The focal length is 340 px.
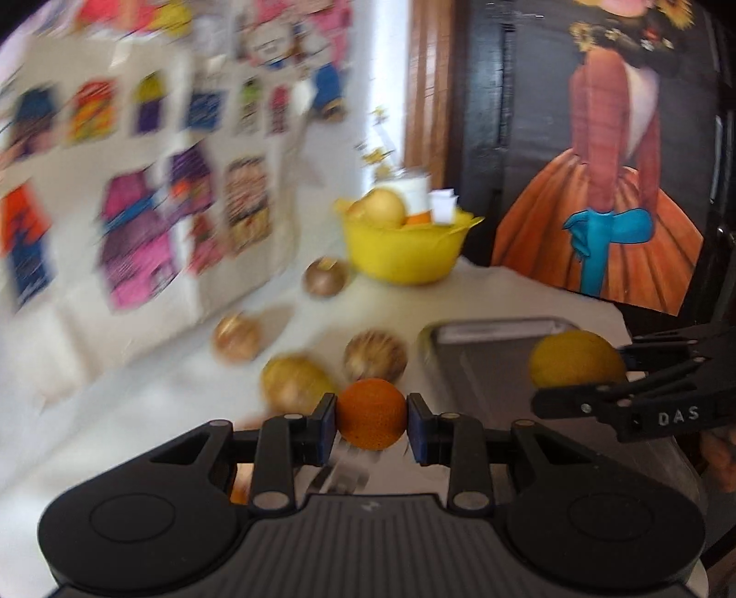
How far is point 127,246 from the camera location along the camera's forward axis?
0.218 m

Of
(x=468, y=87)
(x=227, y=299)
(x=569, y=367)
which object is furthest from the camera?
(x=468, y=87)

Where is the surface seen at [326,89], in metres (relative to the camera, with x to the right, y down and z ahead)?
(-0.063, -0.329, 0.403)

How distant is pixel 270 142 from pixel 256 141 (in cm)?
2.4

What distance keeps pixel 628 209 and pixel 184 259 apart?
0.880 metres

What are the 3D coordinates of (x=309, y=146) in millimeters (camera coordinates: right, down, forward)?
(-84, -236, 417)

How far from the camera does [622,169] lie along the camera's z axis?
0.580 m

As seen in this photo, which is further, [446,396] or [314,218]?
[314,218]

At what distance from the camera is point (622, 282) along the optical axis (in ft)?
2.280

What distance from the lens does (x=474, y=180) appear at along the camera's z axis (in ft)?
2.373

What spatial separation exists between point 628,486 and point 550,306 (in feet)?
1.524

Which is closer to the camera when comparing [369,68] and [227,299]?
[227,299]

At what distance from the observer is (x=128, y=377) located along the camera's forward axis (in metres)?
0.244

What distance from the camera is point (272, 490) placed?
0.062 metres

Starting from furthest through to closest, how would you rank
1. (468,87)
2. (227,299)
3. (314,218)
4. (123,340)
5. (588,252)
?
(588,252) → (468,87) → (314,218) → (227,299) → (123,340)

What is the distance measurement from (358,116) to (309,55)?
0.161 meters

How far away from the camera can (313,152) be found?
1.402 ft

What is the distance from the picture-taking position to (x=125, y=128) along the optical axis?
0.176 m

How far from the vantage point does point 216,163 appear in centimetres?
27.9

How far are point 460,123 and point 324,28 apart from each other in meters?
0.423

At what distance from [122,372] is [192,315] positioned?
0.089 metres

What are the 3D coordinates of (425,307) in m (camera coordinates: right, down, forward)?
(0.069, -0.016, 0.433)

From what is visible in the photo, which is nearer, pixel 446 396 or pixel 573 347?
pixel 573 347
